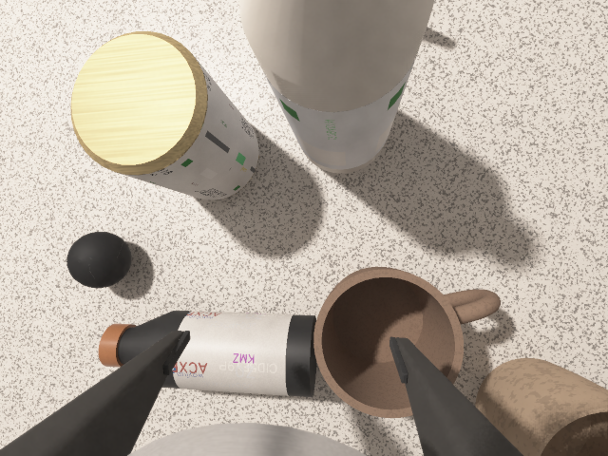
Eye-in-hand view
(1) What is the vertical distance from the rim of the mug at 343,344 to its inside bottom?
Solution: ~3 in.
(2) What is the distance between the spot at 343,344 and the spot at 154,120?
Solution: ~8 in.
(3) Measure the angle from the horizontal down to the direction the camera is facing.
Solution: ~82 degrees.
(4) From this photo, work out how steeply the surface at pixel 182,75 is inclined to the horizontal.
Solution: ~0 degrees.
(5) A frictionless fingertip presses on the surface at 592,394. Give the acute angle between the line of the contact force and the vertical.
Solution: ~90 degrees.
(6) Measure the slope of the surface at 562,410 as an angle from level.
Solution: ~90 degrees.
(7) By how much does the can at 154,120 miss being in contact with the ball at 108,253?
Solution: ~2 in.
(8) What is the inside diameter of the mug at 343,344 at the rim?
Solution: ~3 in.
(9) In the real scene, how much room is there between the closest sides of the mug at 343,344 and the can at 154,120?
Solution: ~4 in.
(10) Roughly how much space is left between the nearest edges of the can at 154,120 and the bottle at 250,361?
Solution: ~3 in.
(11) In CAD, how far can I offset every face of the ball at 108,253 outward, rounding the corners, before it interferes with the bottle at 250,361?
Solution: ~1 in.
